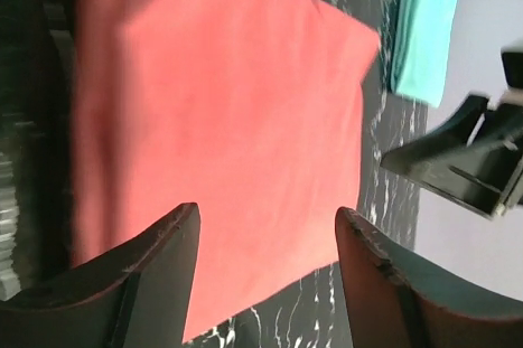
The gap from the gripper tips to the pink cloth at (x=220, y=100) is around 73mm.
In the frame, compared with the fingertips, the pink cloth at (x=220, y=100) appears higher.
